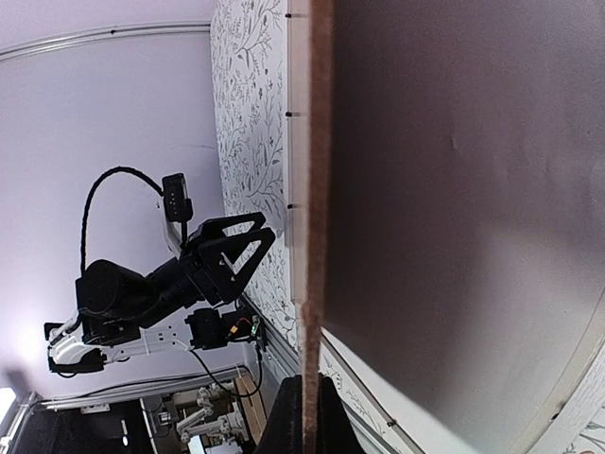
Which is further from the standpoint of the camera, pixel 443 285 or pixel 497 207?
pixel 443 285

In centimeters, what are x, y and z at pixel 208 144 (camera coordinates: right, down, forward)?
(-26.0, -22.0, 83.1)

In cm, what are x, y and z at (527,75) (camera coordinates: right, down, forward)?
(9.8, -6.6, 10.8)

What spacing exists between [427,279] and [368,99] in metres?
0.132

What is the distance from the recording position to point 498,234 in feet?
0.465

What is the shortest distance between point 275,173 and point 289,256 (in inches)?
4.32

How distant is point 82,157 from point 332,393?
88.6 centimetres

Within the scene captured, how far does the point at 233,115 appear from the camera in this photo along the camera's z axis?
585 millimetres

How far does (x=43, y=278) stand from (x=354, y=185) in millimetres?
883

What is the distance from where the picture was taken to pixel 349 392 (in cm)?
31.7

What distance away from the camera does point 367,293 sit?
26.3 centimetres

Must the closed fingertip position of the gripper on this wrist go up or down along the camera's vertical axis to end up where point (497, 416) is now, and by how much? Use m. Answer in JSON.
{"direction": "down", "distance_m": 0.059}

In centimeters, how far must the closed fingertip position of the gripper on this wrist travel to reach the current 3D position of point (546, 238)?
11.8

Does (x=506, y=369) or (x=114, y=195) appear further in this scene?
(x=114, y=195)

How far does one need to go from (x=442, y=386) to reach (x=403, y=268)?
8.9 centimetres

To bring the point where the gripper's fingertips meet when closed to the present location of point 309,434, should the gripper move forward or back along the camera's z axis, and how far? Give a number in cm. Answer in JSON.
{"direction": "back", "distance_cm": 2.7}

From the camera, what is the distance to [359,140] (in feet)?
0.781

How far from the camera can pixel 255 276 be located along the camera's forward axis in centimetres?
60.8

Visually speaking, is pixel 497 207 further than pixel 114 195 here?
No

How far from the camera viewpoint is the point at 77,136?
68.6 centimetres

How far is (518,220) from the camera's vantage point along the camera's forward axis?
129 mm

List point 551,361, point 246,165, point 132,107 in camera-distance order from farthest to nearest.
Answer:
point 132,107 → point 246,165 → point 551,361

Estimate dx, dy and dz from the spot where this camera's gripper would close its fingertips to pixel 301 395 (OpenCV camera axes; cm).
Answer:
(-0.2, -0.5, -1.3)

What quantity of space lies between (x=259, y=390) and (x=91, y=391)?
1.734 feet

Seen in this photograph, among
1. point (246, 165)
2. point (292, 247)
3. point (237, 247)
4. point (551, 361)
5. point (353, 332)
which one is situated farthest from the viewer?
point (246, 165)

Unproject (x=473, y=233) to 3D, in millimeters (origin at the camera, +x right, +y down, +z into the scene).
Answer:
(91, 4, 158)

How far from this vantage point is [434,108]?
0.166 m
